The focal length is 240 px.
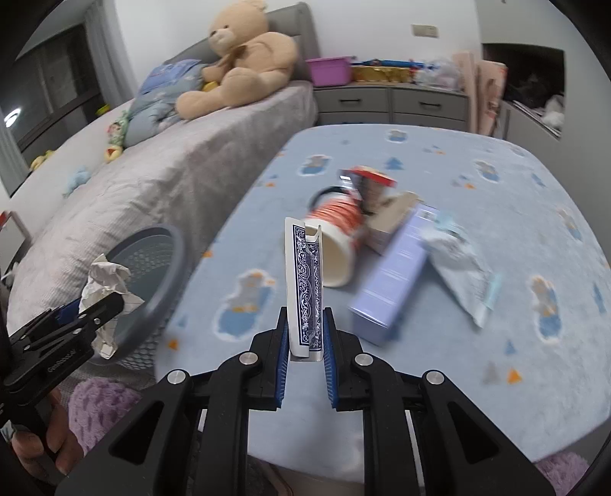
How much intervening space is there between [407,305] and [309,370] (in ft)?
0.36

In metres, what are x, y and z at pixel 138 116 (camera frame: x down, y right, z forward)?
(-0.937, -1.131, 1.070)

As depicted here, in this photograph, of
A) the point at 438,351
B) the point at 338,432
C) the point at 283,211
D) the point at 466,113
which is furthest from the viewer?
the point at 466,113

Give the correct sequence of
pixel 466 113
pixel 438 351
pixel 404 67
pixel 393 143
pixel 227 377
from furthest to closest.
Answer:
pixel 404 67
pixel 466 113
pixel 393 143
pixel 438 351
pixel 227 377

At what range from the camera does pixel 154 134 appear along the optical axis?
3.573 ft

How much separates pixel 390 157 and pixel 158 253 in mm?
484

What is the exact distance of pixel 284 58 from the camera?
35.97 inches

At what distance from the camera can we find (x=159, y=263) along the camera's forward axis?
1.335 ft

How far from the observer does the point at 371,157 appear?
0.41 metres

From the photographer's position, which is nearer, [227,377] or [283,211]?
[227,377]

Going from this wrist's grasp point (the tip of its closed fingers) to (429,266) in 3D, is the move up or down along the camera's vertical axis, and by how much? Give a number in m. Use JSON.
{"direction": "up", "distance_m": 0.025}

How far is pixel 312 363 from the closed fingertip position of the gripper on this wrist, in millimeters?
80

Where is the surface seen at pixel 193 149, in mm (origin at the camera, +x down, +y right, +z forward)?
(-305, -325, 570)

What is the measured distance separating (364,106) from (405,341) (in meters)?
1.37

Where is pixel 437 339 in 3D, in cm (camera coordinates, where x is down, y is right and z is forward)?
(7.5, 11.6, 17.5)

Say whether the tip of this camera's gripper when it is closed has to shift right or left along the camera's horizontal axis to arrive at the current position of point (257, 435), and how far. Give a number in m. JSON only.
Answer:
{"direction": "left", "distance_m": 0.041}

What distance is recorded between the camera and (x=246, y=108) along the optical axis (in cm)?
79.3

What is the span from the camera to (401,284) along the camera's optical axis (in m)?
0.17

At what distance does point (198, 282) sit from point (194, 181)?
436 mm

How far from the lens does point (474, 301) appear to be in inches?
6.56

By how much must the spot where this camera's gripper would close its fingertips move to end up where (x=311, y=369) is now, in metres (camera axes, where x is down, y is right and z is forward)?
(0.060, 0.003, 0.054)

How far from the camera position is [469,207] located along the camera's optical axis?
0.28 meters

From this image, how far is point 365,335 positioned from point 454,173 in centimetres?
33.6

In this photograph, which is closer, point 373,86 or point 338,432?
point 338,432

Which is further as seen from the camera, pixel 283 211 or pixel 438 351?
pixel 283 211

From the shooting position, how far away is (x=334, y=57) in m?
0.94

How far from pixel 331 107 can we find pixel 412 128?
90.6 cm
